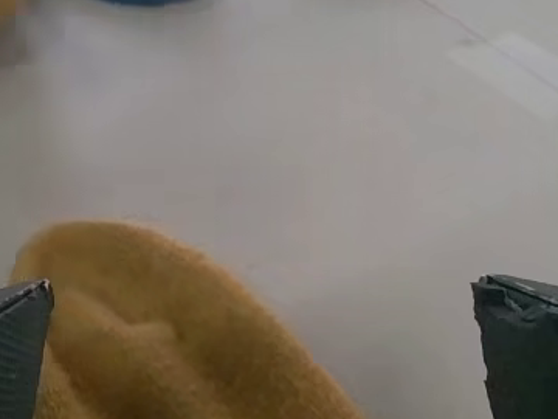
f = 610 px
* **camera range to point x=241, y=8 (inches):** 11.8
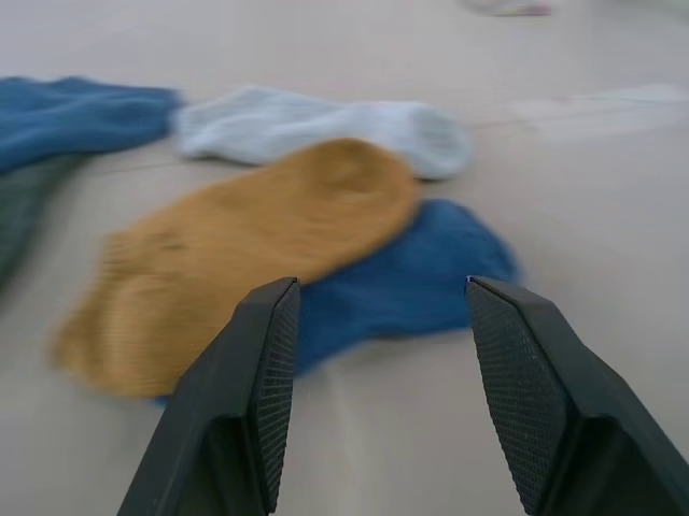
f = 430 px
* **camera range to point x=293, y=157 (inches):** 8.3
